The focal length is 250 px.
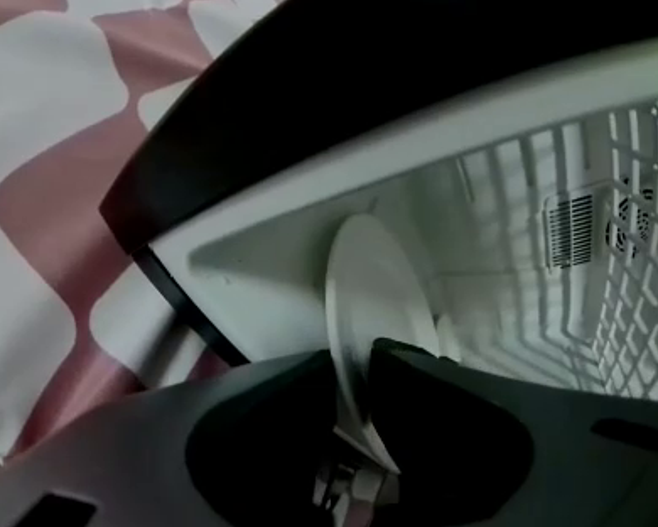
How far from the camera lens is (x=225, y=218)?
0.173 feet

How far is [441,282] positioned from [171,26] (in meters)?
0.365

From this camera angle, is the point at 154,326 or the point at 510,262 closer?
the point at 154,326

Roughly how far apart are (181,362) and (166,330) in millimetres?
19

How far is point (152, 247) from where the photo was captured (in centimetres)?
7.4

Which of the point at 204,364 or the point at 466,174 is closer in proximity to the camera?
the point at 204,364

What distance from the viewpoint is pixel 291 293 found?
11.3cm

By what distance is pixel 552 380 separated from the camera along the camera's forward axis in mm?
252

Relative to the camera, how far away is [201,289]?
8.1cm

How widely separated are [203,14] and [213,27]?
1.4 cm

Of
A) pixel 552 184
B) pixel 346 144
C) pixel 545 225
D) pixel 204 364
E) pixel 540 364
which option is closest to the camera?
pixel 346 144

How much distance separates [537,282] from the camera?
25.1 centimetres

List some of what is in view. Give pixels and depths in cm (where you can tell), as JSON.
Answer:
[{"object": "fridge", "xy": [527, 206], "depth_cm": 20.5}, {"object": "white plate", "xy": [370, 299]}]

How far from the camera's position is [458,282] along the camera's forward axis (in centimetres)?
29.4

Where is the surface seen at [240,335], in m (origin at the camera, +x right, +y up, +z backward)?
(-0.033, -0.027, -0.094)

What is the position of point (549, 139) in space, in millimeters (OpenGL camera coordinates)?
(192, 105, -159)

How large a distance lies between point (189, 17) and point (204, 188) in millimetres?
200

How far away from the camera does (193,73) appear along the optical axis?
0.136 metres
